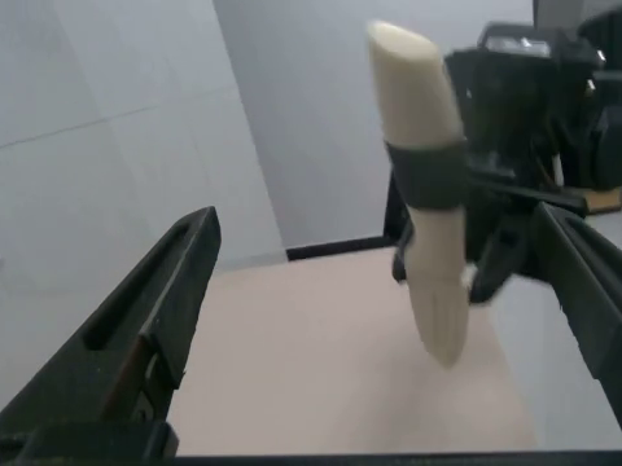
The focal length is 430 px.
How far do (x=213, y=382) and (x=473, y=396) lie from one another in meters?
0.38

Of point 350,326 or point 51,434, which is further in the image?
point 350,326

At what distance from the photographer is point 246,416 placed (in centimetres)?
56.7

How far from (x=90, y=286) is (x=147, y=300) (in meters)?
0.69

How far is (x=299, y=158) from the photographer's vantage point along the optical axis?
1829 mm

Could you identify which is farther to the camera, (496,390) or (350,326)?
(350,326)

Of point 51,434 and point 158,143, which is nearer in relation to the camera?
point 51,434

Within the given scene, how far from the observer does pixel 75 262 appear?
0.67 m

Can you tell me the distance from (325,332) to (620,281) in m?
0.64

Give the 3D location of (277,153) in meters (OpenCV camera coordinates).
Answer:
(-0.141, -0.342, 1.833)

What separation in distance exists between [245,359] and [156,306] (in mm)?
633

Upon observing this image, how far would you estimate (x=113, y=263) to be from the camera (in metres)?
0.76

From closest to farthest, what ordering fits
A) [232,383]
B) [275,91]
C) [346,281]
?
[232,383], [346,281], [275,91]

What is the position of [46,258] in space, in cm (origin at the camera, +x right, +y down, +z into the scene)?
(-37.1, 3.6, 61.8)

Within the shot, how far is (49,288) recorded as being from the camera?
61.9cm

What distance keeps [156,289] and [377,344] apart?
0.58 m

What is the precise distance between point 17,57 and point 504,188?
0.69m

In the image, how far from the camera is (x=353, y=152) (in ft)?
5.89

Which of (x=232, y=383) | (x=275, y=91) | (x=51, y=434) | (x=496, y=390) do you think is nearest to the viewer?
(x=51, y=434)

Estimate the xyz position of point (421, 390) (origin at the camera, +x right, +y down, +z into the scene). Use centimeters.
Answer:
(14.3, 20.4, 53.1)

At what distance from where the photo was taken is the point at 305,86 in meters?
1.69

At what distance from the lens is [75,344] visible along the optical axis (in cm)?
8.1

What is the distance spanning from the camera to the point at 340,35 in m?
1.61
